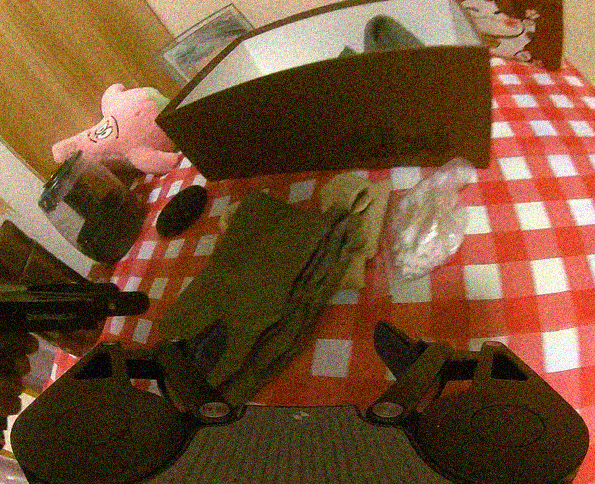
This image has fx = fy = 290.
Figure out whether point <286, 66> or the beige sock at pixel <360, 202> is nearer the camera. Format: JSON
{"answer": "beige sock at pixel <360, 202>"}
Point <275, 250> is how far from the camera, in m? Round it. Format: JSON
{"answer_m": 0.25}
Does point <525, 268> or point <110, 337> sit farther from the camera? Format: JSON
{"answer": "point <110, 337>"}
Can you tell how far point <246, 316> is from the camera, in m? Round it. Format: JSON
{"answer_m": 0.23}
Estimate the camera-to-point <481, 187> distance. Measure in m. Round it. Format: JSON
{"answer_m": 0.21}
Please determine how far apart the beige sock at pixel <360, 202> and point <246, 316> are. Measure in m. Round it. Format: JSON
{"answer_m": 0.13}
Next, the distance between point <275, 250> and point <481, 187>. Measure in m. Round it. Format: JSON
{"answer_m": 0.19}
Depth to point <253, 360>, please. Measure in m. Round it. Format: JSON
{"answer_m": 0.21}
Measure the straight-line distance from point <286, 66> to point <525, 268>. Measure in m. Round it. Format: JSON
{"answer_m": 0.46}
